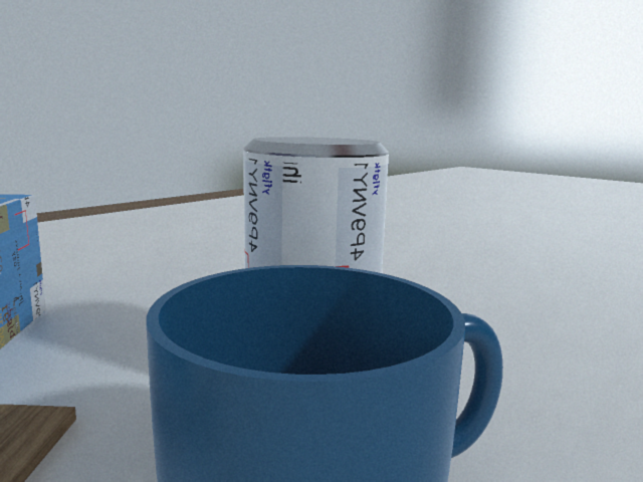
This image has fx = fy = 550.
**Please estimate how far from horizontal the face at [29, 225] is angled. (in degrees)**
90

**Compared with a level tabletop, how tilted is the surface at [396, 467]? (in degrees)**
89

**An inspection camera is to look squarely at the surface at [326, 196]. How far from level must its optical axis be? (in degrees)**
0

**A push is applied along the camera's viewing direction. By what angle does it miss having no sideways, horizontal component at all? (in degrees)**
77

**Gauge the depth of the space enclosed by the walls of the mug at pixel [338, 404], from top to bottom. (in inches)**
2.9

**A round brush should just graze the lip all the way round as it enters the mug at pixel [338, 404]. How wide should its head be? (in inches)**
3.4

